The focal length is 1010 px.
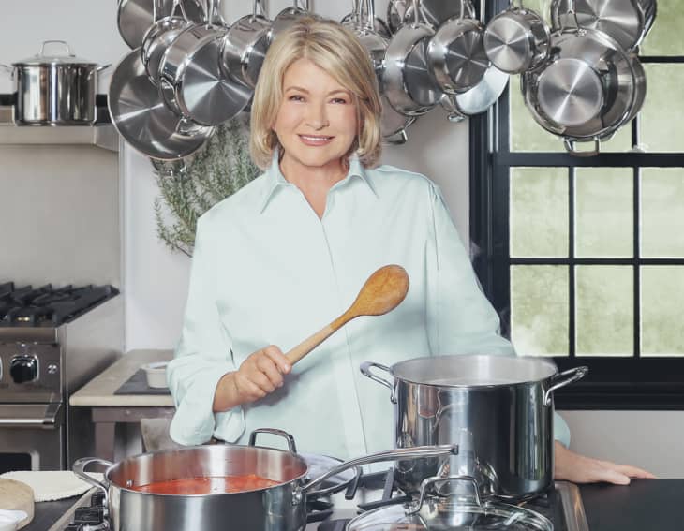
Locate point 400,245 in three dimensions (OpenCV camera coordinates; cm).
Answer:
(10, -3, 178)

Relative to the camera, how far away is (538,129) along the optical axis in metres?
3.27

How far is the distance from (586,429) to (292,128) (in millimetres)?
1912

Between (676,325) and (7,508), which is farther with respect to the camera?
(676,325)

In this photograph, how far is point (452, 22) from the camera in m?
2.45

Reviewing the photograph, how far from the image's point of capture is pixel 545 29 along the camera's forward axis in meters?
2.18

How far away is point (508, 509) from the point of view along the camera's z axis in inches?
44.6

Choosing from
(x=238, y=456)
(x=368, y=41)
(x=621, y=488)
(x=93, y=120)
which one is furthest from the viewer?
(x=93, y=120)

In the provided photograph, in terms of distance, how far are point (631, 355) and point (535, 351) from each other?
0.31 meters

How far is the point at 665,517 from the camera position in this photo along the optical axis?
130cm

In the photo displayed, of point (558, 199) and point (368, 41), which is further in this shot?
point (558, 199)

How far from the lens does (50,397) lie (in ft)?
8.69

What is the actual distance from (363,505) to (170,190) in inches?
81.2

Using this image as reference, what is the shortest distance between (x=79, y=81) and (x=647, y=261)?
1.88 m

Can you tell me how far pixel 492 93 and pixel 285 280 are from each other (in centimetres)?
137

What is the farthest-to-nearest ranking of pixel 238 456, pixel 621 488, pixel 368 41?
pixel 368 41, pixel 621 488, pixel 238 456

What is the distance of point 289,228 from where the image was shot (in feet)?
5.74

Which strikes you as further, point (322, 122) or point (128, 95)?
point (128, 95)

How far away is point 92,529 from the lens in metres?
1.14

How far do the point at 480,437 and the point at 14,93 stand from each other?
7.38 feet

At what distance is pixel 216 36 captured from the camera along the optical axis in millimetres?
2566

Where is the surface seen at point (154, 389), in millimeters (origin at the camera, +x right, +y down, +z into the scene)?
(-503, 331, 2709)

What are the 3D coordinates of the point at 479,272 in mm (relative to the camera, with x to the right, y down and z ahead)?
(449, 21, 3305)
